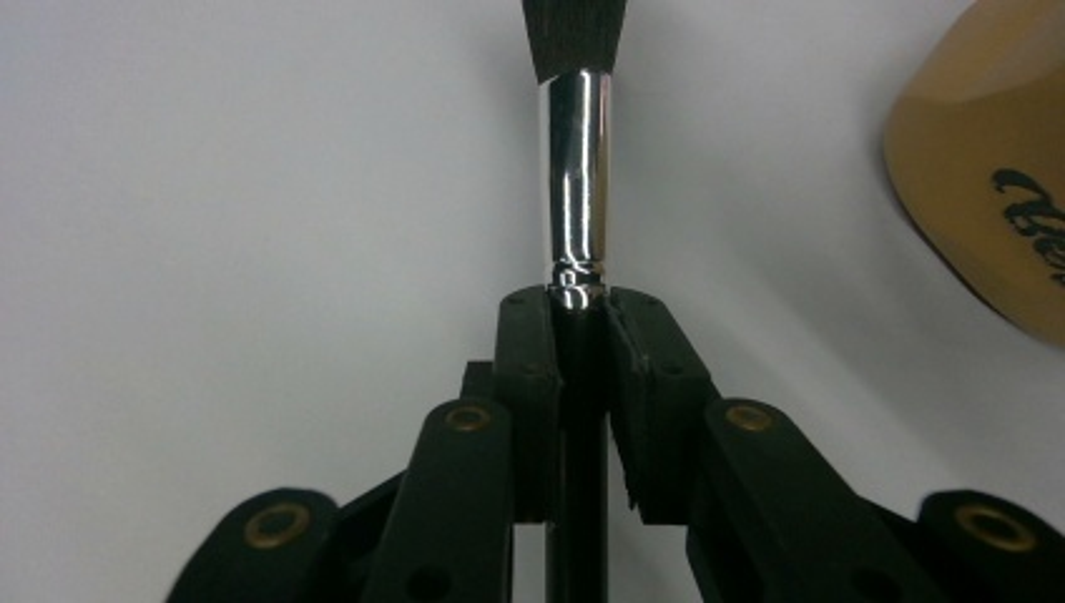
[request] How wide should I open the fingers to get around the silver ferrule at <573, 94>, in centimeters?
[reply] About 1.0 centimeters.
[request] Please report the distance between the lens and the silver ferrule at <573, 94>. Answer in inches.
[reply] About 3.4 inches.
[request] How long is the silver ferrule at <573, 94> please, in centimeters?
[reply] About 3.7 centimeters.
